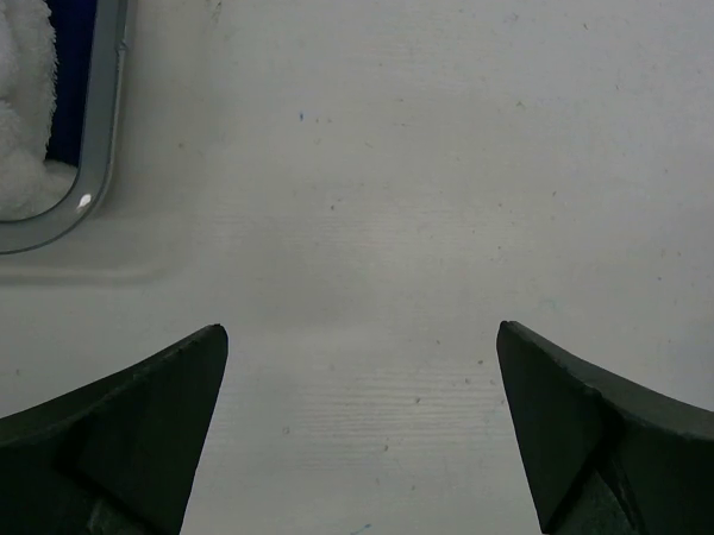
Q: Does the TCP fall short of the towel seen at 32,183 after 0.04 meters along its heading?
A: Yes.
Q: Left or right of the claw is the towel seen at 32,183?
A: Left.
